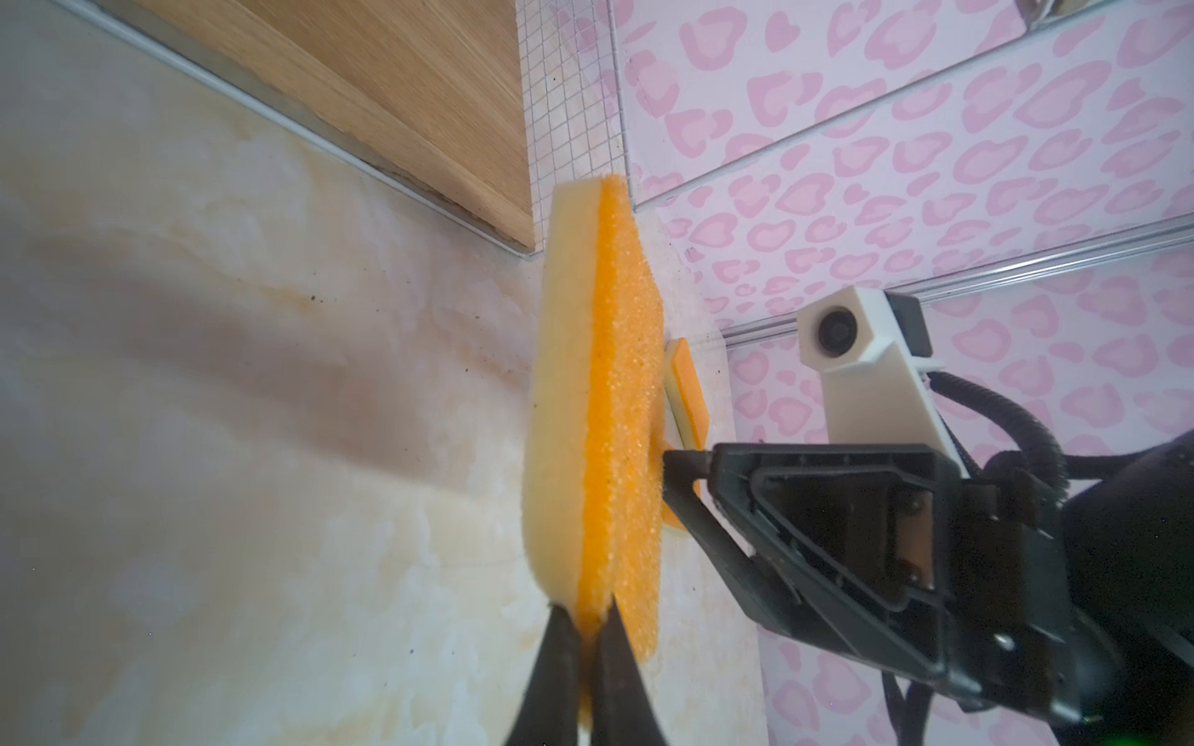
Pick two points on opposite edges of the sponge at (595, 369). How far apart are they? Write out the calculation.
Physical size ≈ 9.7 cm
Endpoints: (588, 654), (601, 179)
Apparent size = √((601 − 588)² + (654 − 179)²) = 475 px
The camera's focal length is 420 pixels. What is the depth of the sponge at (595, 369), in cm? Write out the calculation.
Depth = focal length × physical size / apparent size = 420 × 9.7 / 475 = 8.6 cm
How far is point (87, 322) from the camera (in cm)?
10.2
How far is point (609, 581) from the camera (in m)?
0.08
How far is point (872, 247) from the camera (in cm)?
68.3
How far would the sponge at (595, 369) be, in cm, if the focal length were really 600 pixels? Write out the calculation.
Depth = focal length × physical size / apparent size = 600 × 9.7 / 475 = 12.3 cm
